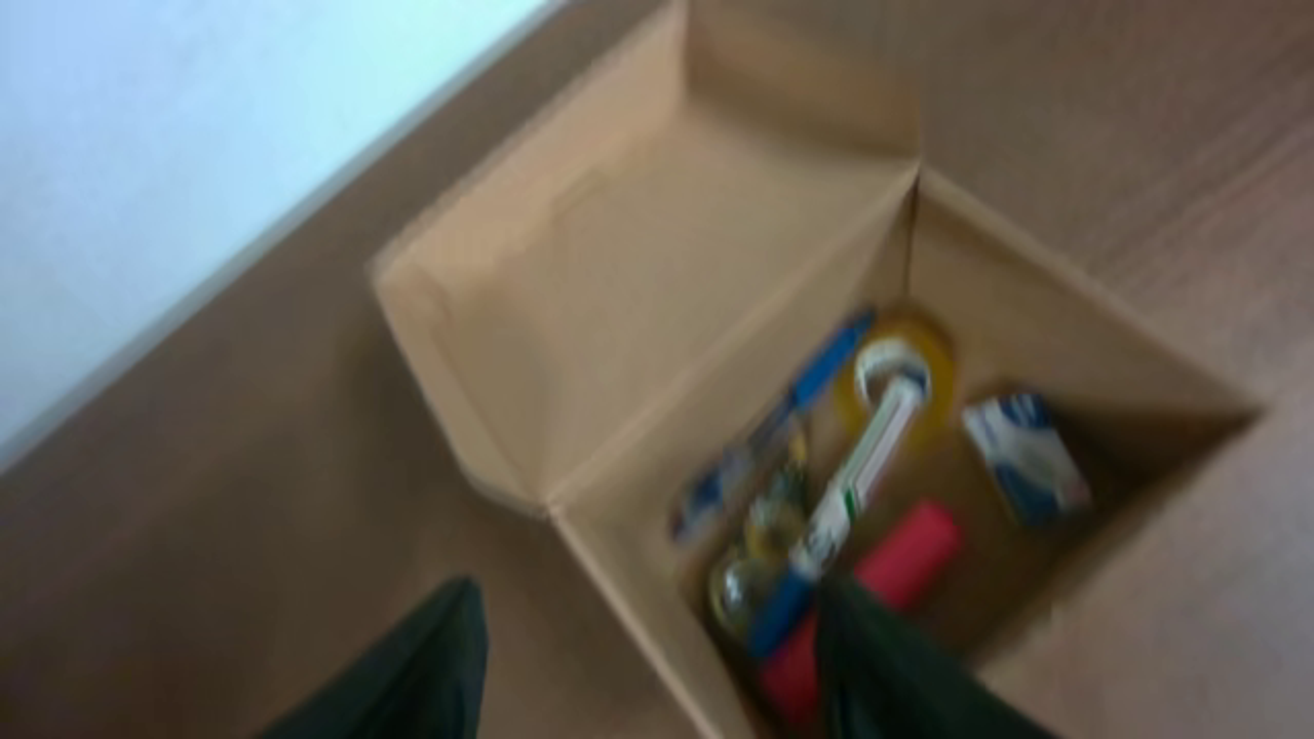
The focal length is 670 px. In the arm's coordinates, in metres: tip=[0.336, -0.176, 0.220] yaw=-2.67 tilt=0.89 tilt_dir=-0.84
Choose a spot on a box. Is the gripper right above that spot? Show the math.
Box: pixel (709, 206)
Spot straight below the gripper: (799, 634)
Error right in the image ≈ -0.019 m
Error up in the image ≈ 0.169 m
Image right, in the arm's axes = (cos(yaw), sin(yaw)) = (cos(-2.67), sin(-2.67)) = (-0.891, -0.454)
Image up, in the arm's axes = (-sin(yaw), cos(yaw)) = (0.454, -0.891)
Move = error right × image right + error up × image up = -0.019 × (-0.891, -0.454) + 0.169 × (0.454, -0.891) = (0.094, -0.142) m
New position = tip + move = (0.336, -0.176) + (0.094, -0.142) = (0.430, -0.318) m
Length of the move = √(0.094² + (-0.142)²) = 0.170 m
Lined up (within 0.02 m)? 0.170 ≥ 0.02, so no
